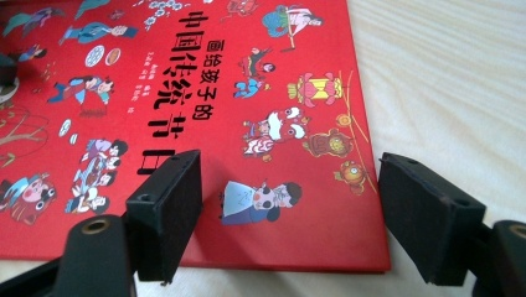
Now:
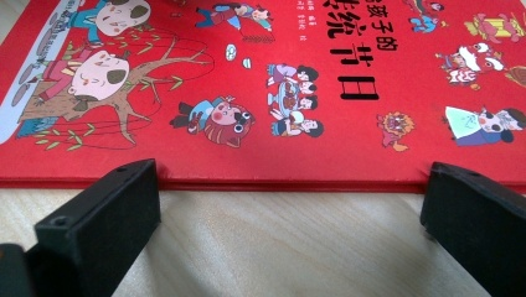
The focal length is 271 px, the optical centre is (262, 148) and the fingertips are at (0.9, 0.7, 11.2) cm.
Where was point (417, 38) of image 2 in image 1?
[234, 105]
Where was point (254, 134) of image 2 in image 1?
[50, 211]
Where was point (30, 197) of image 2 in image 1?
out of view
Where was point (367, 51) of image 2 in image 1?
[181, 121]
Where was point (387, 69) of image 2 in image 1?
[191, 141]
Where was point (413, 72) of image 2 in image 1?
[214, 143]
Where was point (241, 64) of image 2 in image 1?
[68, 140]
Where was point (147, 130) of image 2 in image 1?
out of view
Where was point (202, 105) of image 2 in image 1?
[20, 182]
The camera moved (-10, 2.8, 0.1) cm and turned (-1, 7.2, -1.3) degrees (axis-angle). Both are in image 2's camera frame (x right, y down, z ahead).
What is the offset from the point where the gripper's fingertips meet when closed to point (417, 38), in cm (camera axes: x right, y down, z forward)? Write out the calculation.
Match in image 1: (234, 105)
Lens distortion: small
Corrected for the turn = (234, 105) rotated by (1, -7.2, 1.3) degrees = (200, 98)
Shift in x = 200 - 417 = -217 px
Pixels from centre = 200 - 262 = -62 px
Depth = (focal length * move right - pixels from centre * move ahead) / shift = (271 * (-10) - (-62) * 0.1) / (-217) = (-2710 - (-6.2)) / (-217) = -2703.8 / (-217) = 12.5 cm
Right of the camera = (x - centre x) * depth / focal length = (417 - 262) * 12.5 / 271 = 7.1 cm
Down from the camera = (y - centre y) * depth / focal length = (38 - 148) * 12.5 / 271 = -5.1 cm
From the fingertips = (right, down, depth) - fingertips = (7.1, -5.1, 12.5) - (0.9, 0.7, 11.2) = (6.2, -5.8, 1.3) cm
Would closing now pinch that exact spot? no
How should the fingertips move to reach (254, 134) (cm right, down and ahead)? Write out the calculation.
Match in image 1: (50, 211)
Lens distortion: small
Corrected for the turn = (50, 211) rotated by (1, -7.2, 1.3) degrees = (-12, 207)
Shift in x = -12 - 254 = -266 px
Pixels from centre = -12 - 262 = -274 px
Depth = (focal length * move right - pixels from centre * move ahead) / shift = (271 * (-10) - (-274) * 0.1) / (-266) = (-2710 - (-27.4)) / (-266) = -2682.6 / (-266) = 10.1 cm
Right of the camera = (x - centre x) * depth / focal length = (254 - 262) * 10.1 / 271 = -0.3 cm
Down from the camera = (y - centre y) * depth / focal length = (134 - 148) * 10.1 / 271 = -0.5 cm
From the fingertips = (right, down, depth) - fingertips = (-0.3, -0.5, 10.1) - (0.9, 0.7, 11.2) = (-1.2, -1.2, -1.1) cm
Would closing now pinch that exact spot? maybe
